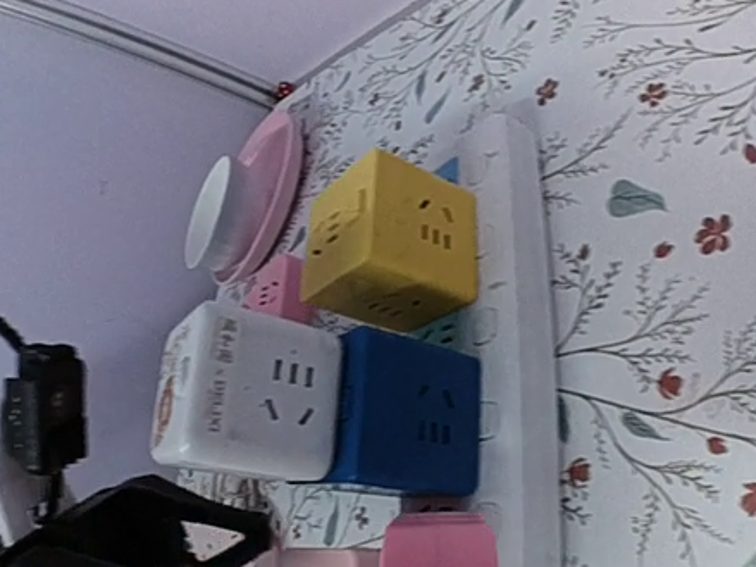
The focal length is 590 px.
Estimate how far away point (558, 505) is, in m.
0.233
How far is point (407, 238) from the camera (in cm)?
24.2
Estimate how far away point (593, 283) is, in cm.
24.9
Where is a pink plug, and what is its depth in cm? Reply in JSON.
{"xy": [276, 295], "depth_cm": 44.6}
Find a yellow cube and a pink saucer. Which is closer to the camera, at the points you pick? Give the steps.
Yellow cube: at (390, 261), depth: about 23.3 cm
Pink saucer: at (271, 152), depth: about 60.4 cm
Compare the depths: 23.3 < 60.4
Answer: yellow cube
